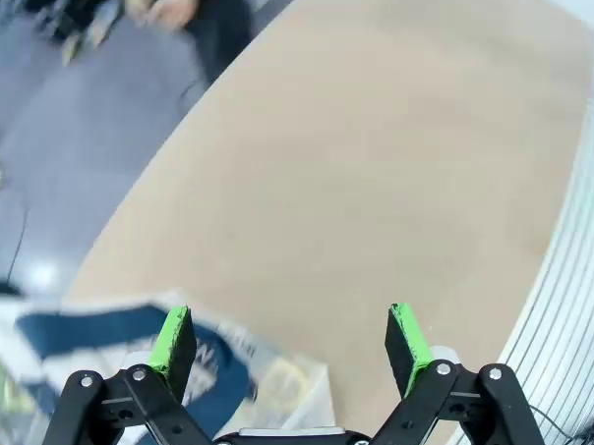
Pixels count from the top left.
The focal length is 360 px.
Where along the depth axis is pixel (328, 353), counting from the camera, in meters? Close to 0.372 m.
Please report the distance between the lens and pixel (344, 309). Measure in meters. Depth: 0.386 m.
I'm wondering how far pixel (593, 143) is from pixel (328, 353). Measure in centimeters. My estimate is 61.2 cm.
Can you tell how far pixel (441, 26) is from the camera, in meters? 0.527 m.
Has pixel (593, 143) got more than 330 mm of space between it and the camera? Yes.
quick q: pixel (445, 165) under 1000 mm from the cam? Yes.
